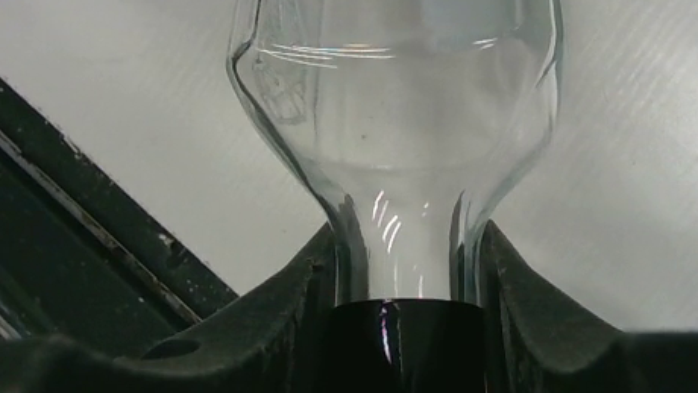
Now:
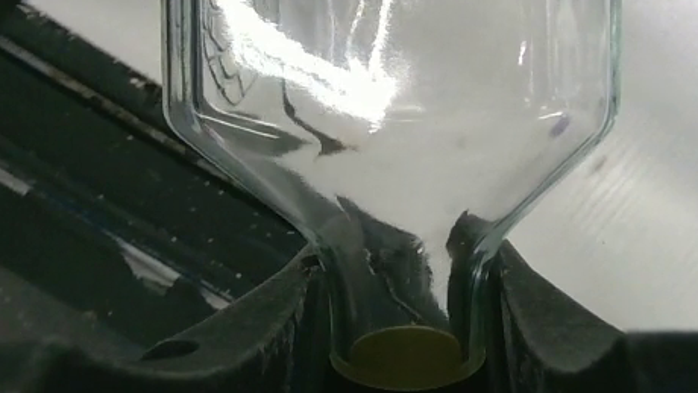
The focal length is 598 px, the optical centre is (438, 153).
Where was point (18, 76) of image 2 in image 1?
[45, 217]
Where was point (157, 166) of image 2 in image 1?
[161, 338]
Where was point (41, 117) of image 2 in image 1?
[55, 264]
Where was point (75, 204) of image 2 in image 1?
hidden
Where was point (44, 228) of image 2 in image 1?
hidden
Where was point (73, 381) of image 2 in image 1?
on the gripper
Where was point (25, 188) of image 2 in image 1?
[17, 340]
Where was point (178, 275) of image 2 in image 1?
out of view
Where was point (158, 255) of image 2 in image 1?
out of view
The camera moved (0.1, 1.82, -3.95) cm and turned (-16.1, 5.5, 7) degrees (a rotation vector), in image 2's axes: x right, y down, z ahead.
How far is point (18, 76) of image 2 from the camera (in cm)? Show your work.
Match in image 1: (45, 217)
Lens distortion: small
Without the rotation = (45, 217) rotated by (16.1, -5.5, -7) degrees = (-41, 101)
Disparity in x = -41 - 18 = -59 px
Pixels from centre = -41 - 438 = -479 px
Depth = (focal length · move right - pixels from centre · move ahead) / disparity = (598 · 0.1 - (-479) · (-3.95)) / (-59) = (59.8 - 1892.05) / (-59) = -1832.25 / (-59) = 31.1 cm
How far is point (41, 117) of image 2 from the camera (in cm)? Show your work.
Match in image 1: (55, 264)
Lens distortion: small
Without the rotation = (55, 264) rotated by (16.1, -5.5, -7) degrees = (-14, 148)
Disparity in x = -14 - 41 = -55 px
Pixels from centre = -14 - 438 = -452 px
Depth = (focal length · move right - pixels from centre · move ahead) / disparity = (598 · 0.1 - (-452) · (-3.95)) / (-55) = (59.8 - 1785.4) / (-55) = -1725.6 / (-55) = 31.4 cm
